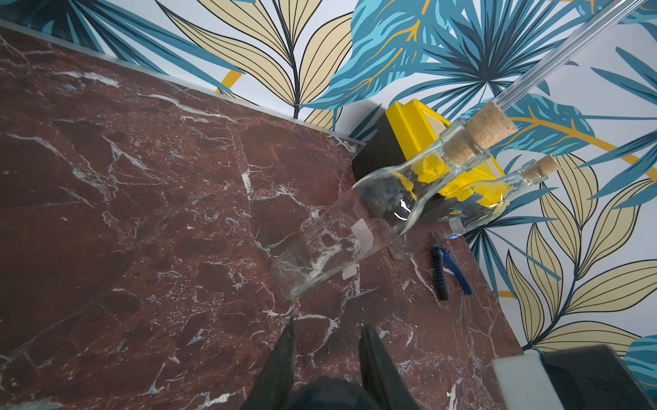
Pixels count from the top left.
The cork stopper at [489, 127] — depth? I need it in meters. About 0.13 m.
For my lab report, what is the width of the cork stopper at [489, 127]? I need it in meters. About 0.02 m.
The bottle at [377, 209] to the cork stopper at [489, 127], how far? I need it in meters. About 0.08 m.
